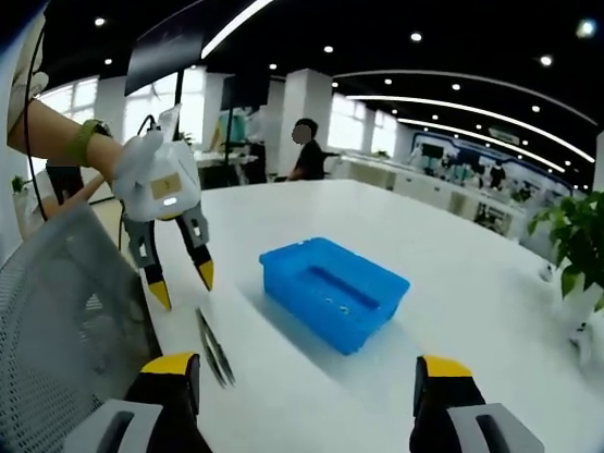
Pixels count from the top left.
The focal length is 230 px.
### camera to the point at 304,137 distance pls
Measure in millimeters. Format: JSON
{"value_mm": 2062}

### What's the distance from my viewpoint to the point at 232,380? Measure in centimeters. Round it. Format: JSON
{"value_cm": 17}

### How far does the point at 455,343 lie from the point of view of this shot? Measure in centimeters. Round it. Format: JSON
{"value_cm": 23}

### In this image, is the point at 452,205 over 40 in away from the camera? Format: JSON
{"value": true}

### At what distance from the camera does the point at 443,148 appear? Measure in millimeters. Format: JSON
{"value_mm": 4438}

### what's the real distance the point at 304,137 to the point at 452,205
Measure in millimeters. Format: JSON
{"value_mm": 1883}

